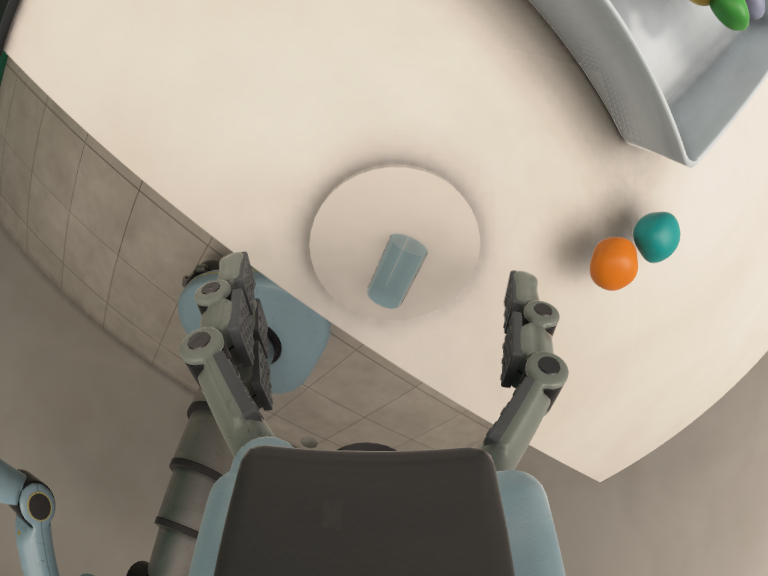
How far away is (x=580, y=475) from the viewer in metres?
1.166

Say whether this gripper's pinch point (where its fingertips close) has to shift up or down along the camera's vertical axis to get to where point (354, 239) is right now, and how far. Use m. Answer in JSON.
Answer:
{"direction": "up", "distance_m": 0.028}

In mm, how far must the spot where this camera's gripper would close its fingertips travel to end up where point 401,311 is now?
64

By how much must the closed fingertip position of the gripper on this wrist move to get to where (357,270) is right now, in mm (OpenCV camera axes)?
(-15, -11, 44)

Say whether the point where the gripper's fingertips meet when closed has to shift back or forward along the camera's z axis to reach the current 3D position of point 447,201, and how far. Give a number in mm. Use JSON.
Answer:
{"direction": "forward", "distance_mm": 20}

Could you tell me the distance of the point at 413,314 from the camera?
208 millimetres

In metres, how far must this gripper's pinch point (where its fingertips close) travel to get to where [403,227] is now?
0.046

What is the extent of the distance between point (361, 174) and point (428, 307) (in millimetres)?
95

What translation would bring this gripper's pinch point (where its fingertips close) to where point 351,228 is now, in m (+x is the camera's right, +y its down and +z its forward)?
(-0.017, -0.033, 0.029)

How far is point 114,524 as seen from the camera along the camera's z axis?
28.31 inches

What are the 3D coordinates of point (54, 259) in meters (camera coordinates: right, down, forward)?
(-1.688, -0.146, 1.003)

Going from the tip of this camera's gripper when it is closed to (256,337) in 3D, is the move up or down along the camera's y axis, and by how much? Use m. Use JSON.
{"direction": "down", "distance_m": 0.021}

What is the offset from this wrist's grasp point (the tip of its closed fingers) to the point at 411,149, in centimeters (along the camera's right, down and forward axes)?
(1.6, -7.7, 1.9)

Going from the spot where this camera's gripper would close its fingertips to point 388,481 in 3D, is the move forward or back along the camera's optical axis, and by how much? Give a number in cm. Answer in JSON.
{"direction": "back", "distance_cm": 11.5}

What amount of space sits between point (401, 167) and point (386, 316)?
0.097 m

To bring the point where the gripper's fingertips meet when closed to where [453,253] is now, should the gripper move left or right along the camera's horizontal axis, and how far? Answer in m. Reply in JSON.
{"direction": "right", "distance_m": 0.042}

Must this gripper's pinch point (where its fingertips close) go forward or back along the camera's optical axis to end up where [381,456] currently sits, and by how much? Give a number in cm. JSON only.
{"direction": "back", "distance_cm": 11.2}

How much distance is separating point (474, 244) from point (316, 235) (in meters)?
0.091

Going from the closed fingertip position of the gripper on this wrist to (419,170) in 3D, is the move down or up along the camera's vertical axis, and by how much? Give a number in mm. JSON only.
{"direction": "up", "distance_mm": 61}

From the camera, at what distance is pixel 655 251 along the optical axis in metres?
0.150
